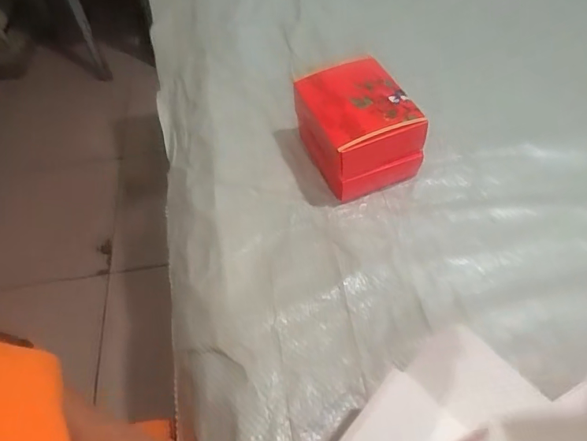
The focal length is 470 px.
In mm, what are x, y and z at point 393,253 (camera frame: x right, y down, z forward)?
(90, 30, 416)

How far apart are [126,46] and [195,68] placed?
1.320 meters

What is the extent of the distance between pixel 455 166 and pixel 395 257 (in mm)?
127

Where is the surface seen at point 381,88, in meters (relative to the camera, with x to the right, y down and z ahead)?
(0.082, -0.122, 0.430)

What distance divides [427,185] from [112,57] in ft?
5.105

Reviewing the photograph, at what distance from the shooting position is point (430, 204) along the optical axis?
1.476 feet

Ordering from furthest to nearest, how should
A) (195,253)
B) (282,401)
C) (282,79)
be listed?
1. (282,79)
2. (195,253)
3. (282,401)

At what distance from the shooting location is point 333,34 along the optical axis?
0.694m

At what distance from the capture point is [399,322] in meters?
0.379

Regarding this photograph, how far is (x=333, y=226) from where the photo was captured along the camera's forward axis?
1.441 ft

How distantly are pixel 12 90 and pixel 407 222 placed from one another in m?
1.805

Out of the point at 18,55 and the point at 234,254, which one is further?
the point at 18,55

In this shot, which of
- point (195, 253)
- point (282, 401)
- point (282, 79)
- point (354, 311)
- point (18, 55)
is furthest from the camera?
point (18, 55)

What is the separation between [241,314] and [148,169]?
3.377 ft

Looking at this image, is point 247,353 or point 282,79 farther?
point 282,79

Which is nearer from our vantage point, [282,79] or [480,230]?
[480,230]

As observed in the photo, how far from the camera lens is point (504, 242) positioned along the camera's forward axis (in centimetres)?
41.5

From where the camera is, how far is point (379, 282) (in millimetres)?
402

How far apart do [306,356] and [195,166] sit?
0.254m

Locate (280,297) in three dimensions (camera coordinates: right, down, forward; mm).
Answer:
(-11, 65, 399)

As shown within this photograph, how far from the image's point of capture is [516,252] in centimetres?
41.0

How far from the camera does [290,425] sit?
0.340 meters

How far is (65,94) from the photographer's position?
5.563 feet
